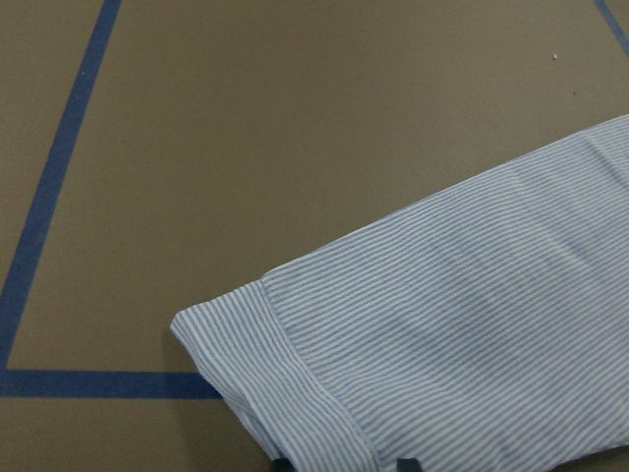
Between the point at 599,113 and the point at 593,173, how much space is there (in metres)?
0.069

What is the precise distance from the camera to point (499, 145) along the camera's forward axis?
0.285 metres

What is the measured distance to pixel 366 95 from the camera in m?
0.284

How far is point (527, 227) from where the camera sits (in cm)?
25.0

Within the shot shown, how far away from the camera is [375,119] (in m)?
0.274

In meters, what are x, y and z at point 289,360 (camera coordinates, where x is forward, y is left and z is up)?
(0.183, 0.010, -0.049)

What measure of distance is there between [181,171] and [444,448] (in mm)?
169

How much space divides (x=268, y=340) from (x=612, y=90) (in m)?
0.328

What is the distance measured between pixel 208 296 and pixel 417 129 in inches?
6.41

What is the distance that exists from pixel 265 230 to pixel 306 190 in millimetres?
33

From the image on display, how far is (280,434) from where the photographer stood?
0.163 m

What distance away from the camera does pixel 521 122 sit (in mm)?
301

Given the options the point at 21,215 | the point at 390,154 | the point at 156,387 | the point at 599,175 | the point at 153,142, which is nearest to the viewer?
the point at 156,387

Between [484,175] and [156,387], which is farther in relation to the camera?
[484,175]

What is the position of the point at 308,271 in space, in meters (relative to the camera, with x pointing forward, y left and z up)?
(0.207, 0.003, -0.015)

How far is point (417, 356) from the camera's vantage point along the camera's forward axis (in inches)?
7.76

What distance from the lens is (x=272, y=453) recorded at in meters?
0.166

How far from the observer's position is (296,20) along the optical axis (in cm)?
31.0

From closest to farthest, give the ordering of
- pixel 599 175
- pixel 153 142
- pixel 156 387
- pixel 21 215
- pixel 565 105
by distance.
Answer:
pixel 156 387 < pixel 21 215 < pixel 153 142 < pixel 599 175 < pixel 565 105

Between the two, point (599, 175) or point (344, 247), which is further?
point (599, 175)

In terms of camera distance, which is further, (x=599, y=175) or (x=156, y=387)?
(x=599, y=175)

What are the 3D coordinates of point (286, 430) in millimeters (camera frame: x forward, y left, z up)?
(164, 10, -69)
